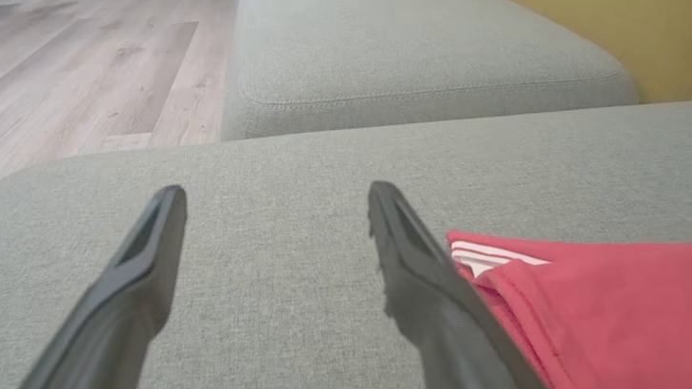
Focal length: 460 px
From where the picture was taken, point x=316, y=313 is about 0.250 metres away.
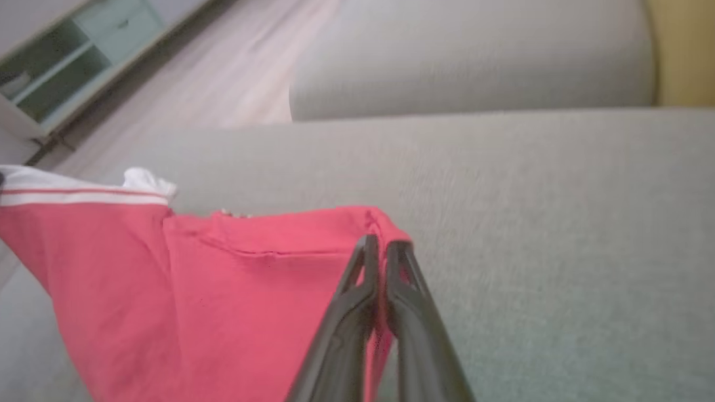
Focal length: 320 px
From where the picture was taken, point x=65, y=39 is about 1.805 metres away.
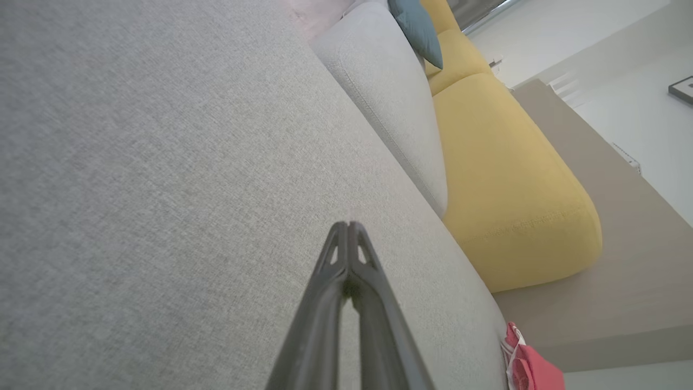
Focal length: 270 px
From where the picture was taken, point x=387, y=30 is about 1.001 metres away.
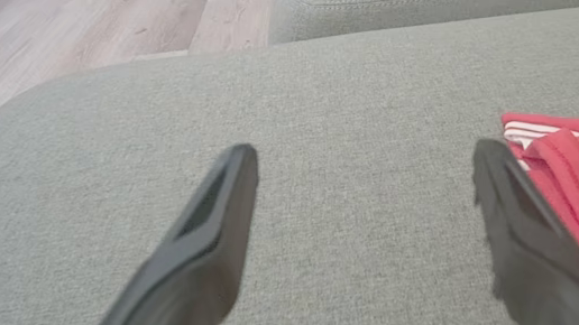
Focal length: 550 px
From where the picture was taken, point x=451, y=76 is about 0.365 metres away.
